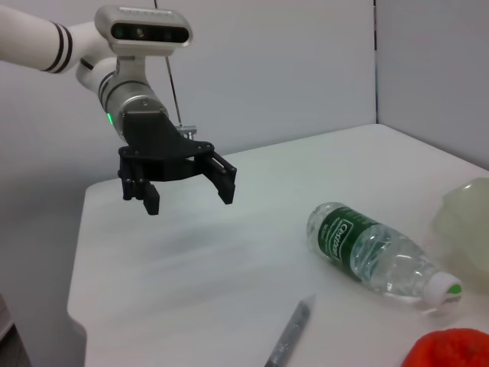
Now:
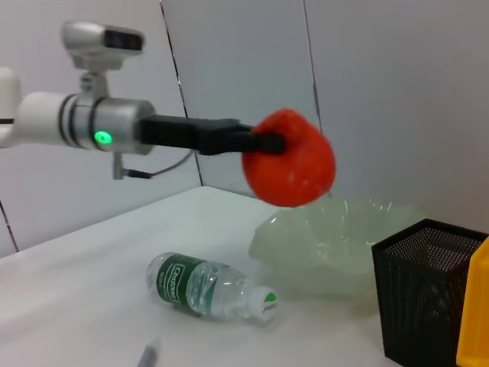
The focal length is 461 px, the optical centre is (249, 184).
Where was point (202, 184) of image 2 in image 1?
[377, 121]
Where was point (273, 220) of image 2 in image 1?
[468, 187]
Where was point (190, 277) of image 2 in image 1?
[358, 240]
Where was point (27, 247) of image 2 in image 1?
hidden
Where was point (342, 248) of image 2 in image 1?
out of view
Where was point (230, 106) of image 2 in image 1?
[433, 35]
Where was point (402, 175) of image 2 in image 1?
out of view
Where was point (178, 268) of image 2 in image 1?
[345, 225]
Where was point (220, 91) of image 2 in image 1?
[424, 15]
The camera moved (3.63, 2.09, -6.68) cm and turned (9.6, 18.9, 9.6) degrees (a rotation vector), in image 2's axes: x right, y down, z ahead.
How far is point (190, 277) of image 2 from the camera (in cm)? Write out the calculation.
Match in image 1: (358, 240)
Lens distortion: small
With the camera's turn undone = (358, 240) rotated by (-9.6, -18.9, -9.6) degrees = (220, 312)
Disparity in y = 312 - 277 = 35 px
Pixels from centre = 312 - 184 = 128 px
Depth = (focal length · move down - pixels from centre · move ahead) / disparity = (461 · 2.09 - 128 · (-6.68)) / 35 = (963.49 - (-855.04)) / 35 = 1818.53 / 35 = 52.0 cm
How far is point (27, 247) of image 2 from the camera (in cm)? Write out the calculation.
Match in image 1: hidden, so can't triangulate
Depth by eye ≈ 89.9 cm
